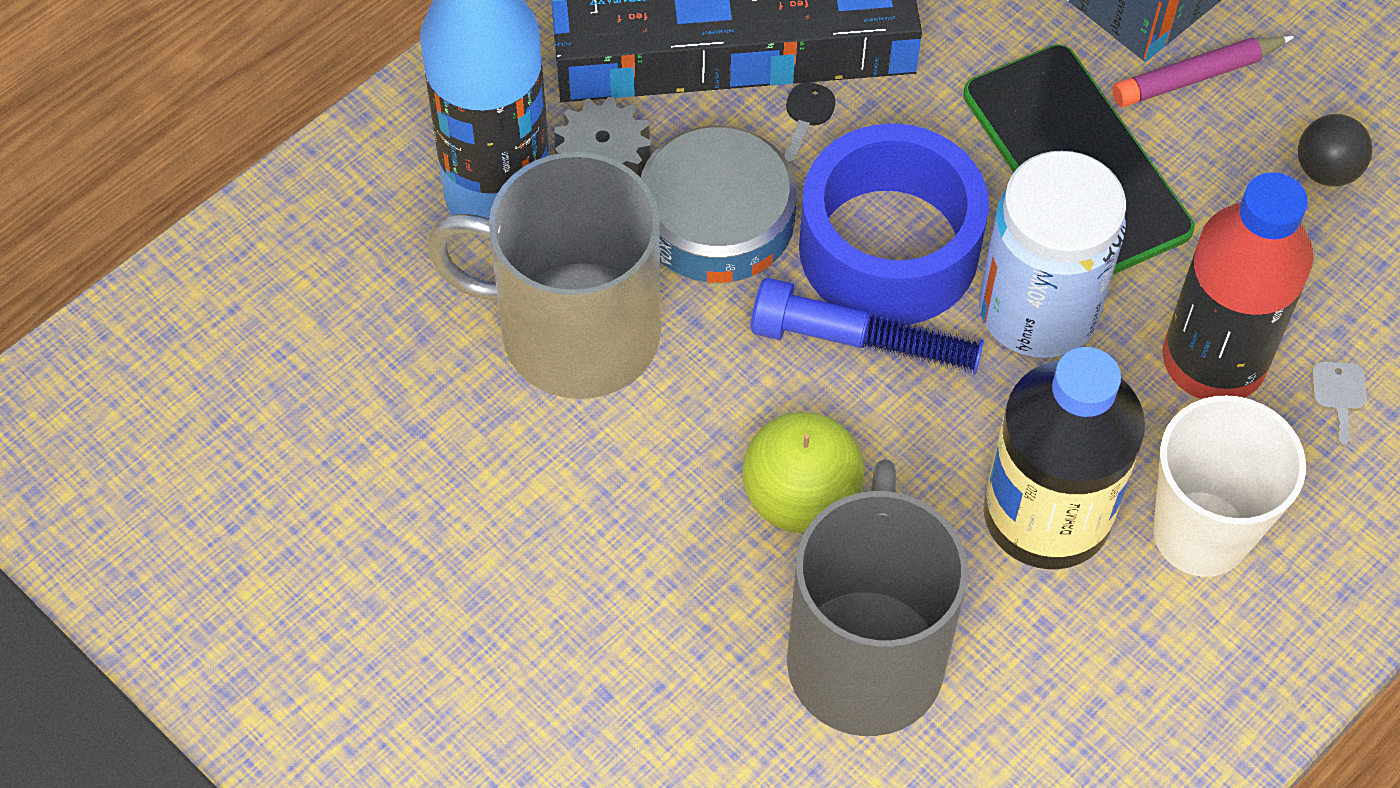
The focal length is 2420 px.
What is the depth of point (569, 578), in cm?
122.5
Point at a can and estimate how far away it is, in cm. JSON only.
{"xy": [721, 203], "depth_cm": 129.4}
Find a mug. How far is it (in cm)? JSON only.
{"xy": [874, 593], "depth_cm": 121.8}
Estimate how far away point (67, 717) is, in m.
1.17
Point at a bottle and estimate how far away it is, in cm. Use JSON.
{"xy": [1063, 460], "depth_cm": 114.0}
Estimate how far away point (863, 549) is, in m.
1.17
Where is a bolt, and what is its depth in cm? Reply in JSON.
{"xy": [853, 327], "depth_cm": 127.0}
